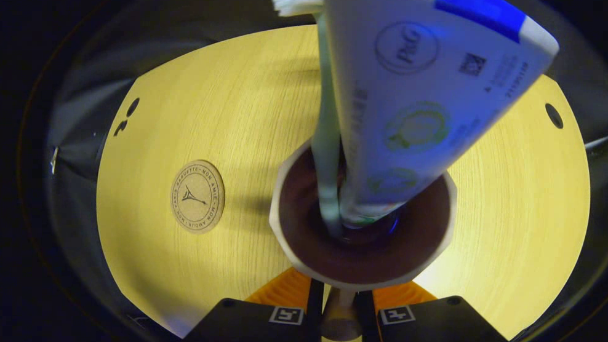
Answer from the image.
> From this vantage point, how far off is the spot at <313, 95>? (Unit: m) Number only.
0.197
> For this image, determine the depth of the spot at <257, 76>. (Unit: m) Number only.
0.225
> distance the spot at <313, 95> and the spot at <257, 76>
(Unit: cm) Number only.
8.9
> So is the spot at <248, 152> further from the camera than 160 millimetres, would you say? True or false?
True.
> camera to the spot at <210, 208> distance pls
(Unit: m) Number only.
0.194
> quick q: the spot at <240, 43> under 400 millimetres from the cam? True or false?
True.
